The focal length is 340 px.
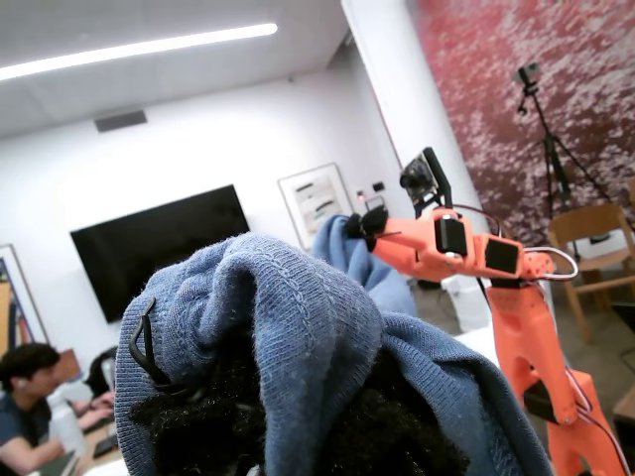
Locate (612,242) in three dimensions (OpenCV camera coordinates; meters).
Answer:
(1.281, 0.032, 1.475)

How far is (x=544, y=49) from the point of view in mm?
1800

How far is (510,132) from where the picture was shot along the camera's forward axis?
212.2 centimetres

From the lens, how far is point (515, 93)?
2.031 metres

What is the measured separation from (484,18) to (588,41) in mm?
652

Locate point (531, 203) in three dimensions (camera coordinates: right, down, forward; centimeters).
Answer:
(135.3, -19.8, 216.4)

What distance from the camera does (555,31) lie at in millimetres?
1729

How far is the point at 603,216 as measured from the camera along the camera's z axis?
58.46 inches

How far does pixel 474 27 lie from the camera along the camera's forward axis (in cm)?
213.2

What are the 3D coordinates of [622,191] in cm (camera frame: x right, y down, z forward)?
(155.8, -22.0, 173.1)

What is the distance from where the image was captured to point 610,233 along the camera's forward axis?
4.837ft

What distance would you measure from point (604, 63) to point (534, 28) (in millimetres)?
414

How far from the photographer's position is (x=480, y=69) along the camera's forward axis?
84.88 inches

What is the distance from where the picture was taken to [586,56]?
1648 mm
